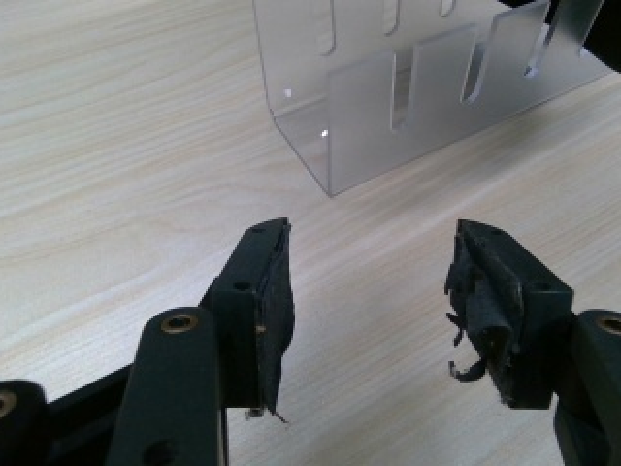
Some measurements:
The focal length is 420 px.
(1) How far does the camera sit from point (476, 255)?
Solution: Approximately 3.7 inches.
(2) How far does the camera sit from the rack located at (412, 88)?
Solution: Approximately 6.7 inches.
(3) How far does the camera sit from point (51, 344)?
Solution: Approximately 6.5 inches.
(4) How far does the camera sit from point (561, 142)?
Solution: Approximately 8.6 inches.
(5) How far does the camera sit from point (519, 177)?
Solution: Approximately 8.1 inches.
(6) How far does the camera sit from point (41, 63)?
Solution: Approximately 10.7 inches.
